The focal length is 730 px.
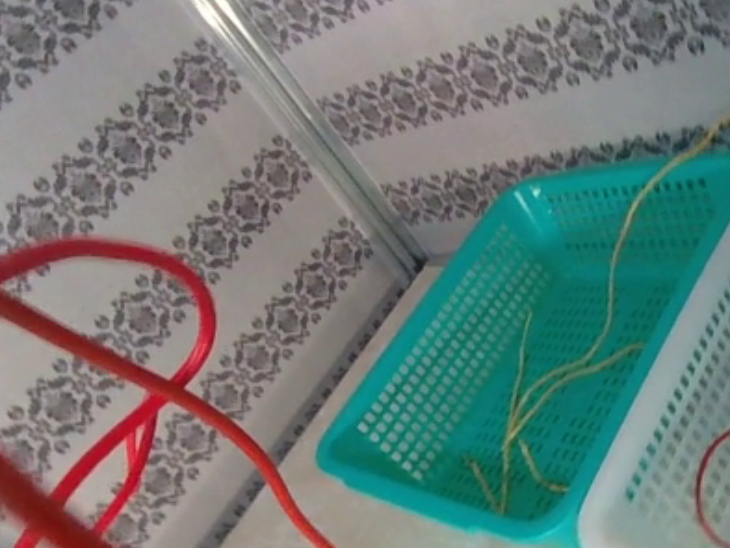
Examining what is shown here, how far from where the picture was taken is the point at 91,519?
2.534 feet

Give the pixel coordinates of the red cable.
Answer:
(8, 483)

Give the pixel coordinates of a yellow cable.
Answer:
(586, 368)

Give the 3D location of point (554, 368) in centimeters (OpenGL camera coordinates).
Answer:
(17.1, -8.5, -64.2)

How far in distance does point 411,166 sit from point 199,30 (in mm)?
279

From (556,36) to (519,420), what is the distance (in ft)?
1.10

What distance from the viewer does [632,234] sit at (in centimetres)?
65.0

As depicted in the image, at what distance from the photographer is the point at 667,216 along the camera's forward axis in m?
0.61

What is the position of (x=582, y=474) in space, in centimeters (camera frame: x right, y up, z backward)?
(12.7, -11.7, -40.9)

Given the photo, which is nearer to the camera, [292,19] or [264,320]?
[292,19]

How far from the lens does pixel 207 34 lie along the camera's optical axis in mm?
860

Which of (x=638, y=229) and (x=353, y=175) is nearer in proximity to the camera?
(x=638, y=229)

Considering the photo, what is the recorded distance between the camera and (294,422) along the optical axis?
3.014 ft

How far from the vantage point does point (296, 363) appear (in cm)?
92.3

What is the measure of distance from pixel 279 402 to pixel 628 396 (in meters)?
0.55

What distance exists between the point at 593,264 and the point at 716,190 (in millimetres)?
159

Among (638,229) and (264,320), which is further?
(264,320)

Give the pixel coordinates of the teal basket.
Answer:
(400, 474)

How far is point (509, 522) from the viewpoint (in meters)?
0.42

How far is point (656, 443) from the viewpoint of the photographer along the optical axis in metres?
0.41
